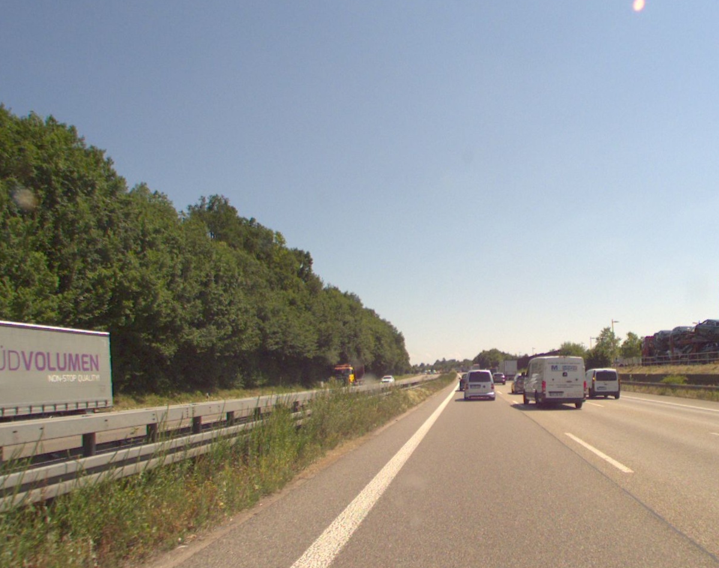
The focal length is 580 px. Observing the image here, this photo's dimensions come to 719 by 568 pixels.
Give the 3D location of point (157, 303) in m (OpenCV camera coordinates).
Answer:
(-14.63, 1.76, 47.40)

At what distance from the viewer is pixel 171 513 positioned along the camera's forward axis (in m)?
6.23

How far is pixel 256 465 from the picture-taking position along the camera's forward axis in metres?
9.69

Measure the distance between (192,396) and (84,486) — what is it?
52.7 metres

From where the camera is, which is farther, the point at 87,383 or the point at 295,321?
the point at 295,321

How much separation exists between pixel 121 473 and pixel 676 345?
60.0 meters

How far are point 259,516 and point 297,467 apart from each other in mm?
3349

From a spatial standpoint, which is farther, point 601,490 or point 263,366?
point 263,366

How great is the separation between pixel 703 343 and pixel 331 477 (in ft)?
164

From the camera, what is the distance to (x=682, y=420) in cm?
1677

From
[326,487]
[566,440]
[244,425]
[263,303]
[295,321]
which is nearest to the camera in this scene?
[326,487]

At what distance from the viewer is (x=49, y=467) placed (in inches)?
238

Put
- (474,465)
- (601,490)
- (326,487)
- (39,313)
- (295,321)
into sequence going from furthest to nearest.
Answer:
(295,321) > (39,313) > (474,465) > (326,487) > (601,490)

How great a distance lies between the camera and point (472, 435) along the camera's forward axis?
14148 mm

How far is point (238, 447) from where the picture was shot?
9.44 meters

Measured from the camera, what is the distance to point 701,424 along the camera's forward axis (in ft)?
50.2

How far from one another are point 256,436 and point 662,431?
10.5 meters

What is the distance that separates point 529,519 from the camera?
18.6ft

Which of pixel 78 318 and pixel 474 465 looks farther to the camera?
pixel 78 318

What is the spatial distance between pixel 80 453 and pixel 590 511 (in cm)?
627

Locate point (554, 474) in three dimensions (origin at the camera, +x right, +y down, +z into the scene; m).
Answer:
(3.02, 2.87, 8.31)

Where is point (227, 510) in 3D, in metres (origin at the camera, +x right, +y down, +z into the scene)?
(-1.51, 2.64, 6.91)

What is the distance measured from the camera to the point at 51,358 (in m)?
24.3
